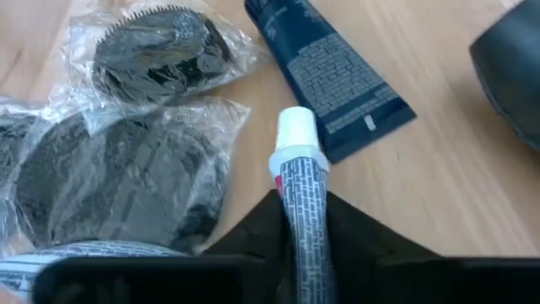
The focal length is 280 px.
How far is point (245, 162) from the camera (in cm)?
10.9
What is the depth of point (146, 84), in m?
0.126
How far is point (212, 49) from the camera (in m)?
0.131
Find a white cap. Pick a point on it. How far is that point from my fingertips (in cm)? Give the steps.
Where the fingertips would meet: at (297, 202), depth: about 10.9 cm
White cap: at (297, 127), depth: about 9.5 cm
Forward = object depth - fingertip depth = 9.5 - 10.9 = -1.4 cm
Right of the fingertips: about -0.1 cm
Down from the fingertips: about -2.8 cm
Straight-line distance = sqrt(forward^2 + right^2 + down^2) = sqrt((-1.4)^2 + (-0.1)^2 + (-2.8)^2) = 3.1 cm
